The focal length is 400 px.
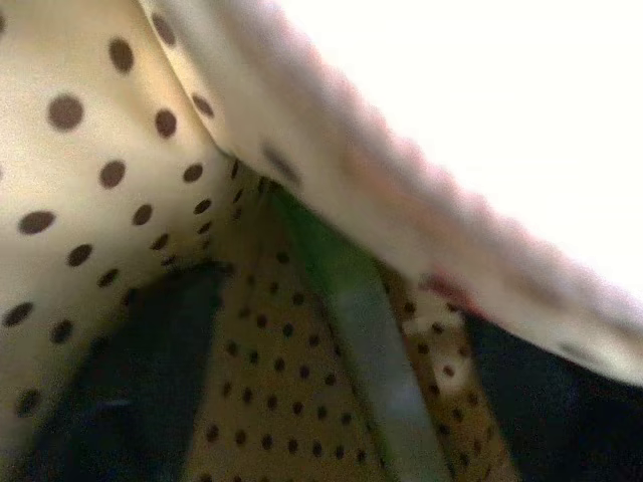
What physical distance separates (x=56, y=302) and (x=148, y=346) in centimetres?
1.6

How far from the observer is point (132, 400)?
0.06 meters

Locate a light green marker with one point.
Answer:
(366, 341)

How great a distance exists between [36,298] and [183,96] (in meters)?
0.04

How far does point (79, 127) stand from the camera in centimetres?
6.1

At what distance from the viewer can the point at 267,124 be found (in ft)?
0.20

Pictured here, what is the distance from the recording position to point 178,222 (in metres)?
0.08

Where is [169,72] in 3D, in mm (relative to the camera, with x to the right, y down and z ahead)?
(-23, -26, 60)

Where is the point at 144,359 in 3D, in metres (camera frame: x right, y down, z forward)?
(-0.027, 0.019, 0.062)

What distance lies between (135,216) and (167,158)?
1.2 centimetres

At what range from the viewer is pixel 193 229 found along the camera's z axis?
0.08 metres

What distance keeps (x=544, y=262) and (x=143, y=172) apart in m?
0.06

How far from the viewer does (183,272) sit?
0.08m

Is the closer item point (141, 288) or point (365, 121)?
point (365, 121)

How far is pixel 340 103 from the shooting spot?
0.05 meters

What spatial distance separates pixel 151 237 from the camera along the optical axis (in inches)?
2.90
